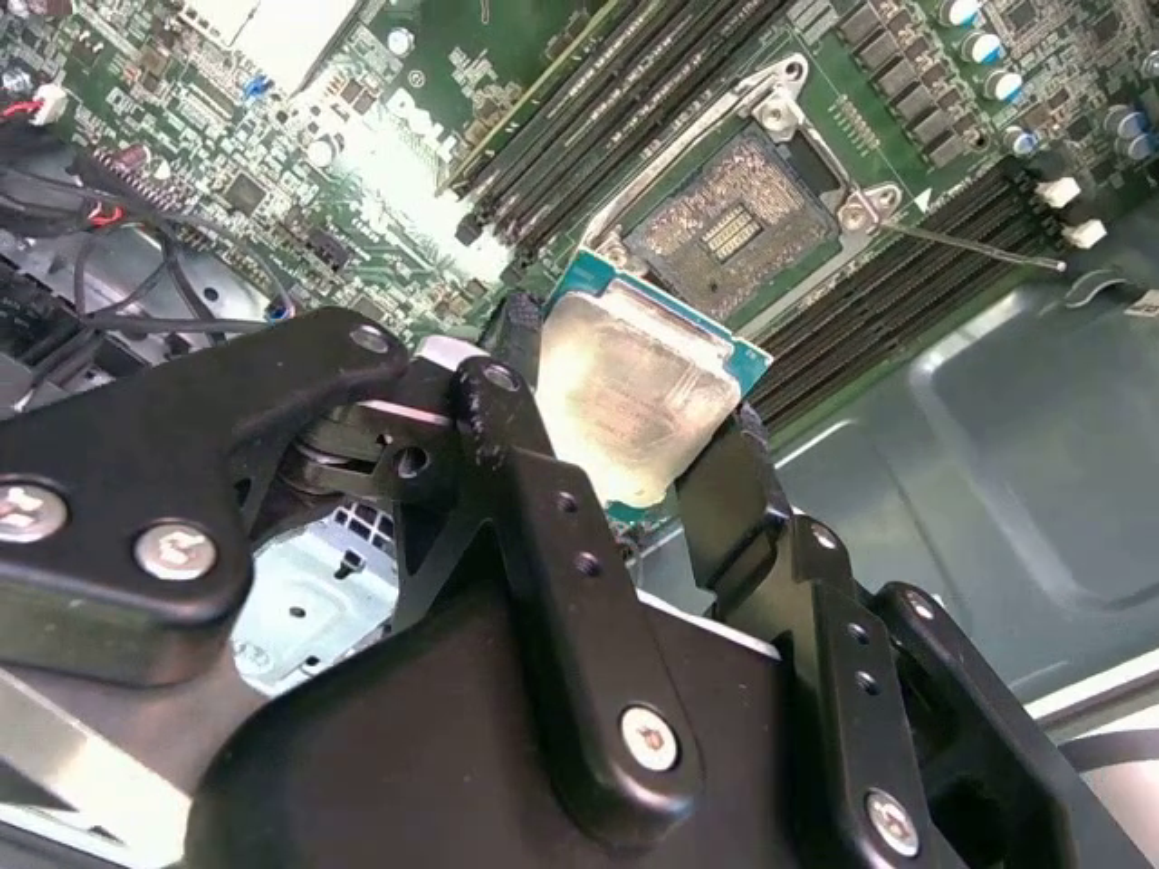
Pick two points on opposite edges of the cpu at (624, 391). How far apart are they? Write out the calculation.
True size ≈ 4.1 cm
Endpoints: (542, 339), (707, 443)
Apparent size = √((707 - 542)² + (443 - 339)²) = 195 px
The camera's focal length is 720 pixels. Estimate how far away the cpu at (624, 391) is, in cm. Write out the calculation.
Distance = focal length × true size / apparent size = 720 × 4.1 / 195 = 15.1 cm
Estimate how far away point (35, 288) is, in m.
0.223
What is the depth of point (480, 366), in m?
0.114
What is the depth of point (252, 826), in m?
0.049
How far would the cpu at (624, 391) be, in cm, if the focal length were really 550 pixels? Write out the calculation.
Distance = focal length × true size / apparent size = 550 × 4.1 / 195 = 11.6 cm
